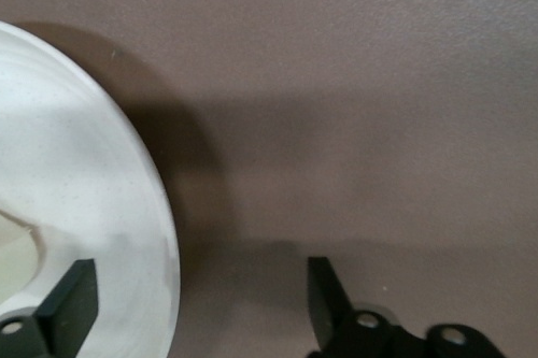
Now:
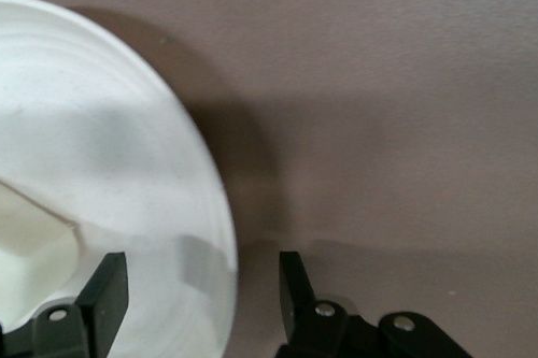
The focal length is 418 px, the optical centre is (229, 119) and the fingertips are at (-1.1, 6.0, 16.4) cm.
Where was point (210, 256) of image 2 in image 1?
[159, 255]
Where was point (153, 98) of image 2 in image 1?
[102, 108]
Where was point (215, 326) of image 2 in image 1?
[164, 323]
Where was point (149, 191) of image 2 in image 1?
[103, 195]
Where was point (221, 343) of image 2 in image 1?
[168, 339]
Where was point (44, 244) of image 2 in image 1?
[3, 248]
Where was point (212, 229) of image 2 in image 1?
[160, 230]
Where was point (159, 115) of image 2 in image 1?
[109, 124]
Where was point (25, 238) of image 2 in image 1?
out of view
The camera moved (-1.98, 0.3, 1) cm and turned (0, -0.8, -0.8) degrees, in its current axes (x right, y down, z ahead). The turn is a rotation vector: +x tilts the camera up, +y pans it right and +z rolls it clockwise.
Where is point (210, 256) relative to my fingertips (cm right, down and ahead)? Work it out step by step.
Same point in image 1: (159, 255)
Lens distortion: small
Without the rotation = (159, 255) rotated by (0, 0.8, 0.8) degrees = (163, 254)
Parallax in x = 163 - 210 = -47 px
Pixels from centre = 163 - 229 = -66 px
Depth = (focal length * move right - pixels from centre * move ahead) / parallax = (418 * (-1.98) - (-66) * 1) / (-47) = (-827.64 - (-66)) / (-47) = -761.64 / (-47) = 16.2 cm
Right of the camera = (x - centre x) * depth / focal length = (210 - 229) * 16.2 / 418 = -0.7 cm
Down from the camera = (y - centre y) * depth / focal length = (256 - 119) * 16.2 / 418 = 5.3 cm
From the fingertips = (right, down, depth) - fingertips = (-0.7, 5.3, 16.2) - (-1.1, 6.0, 16.4) = (0.4, -0.7, -0.2) cm
Between the fingers? yes
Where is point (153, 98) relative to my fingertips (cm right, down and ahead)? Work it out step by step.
Same point in image 1: (102, 108)
Lens distortion: small
Without the rotation = (102, 108) rotated by (0, 0.8, 0.8) degrees = (109, 106)
Parallax in x = 109 - 153 = -44 px
Pixels from centre = 109 - 229 = -120 px
Depth = (focal length * move right - pixels from centre * move ahead) / parallax = (418 * (-1.98) - (-120) * 1) / (-44) = (-827.64 - (-120)) / (-44) = -707.64 / (-44) = 16.1 cm
Right of the camera = (x - centre x) * depth / focal length = (153 - 229) * 16.1 / 418 = -2.9 cm
Down from the camera = (y - centre y) * depth / focal length = (98 - 119) * 16.1 / 418 = -0.8 cm
From the fingertips = (right, down, depth) - fingertips = (-2.9, -0.8, 16.1) - (-1.1, 6.0, 16.4) = (-1.8, -6.8, -0.3) cm
Between the fingers? no
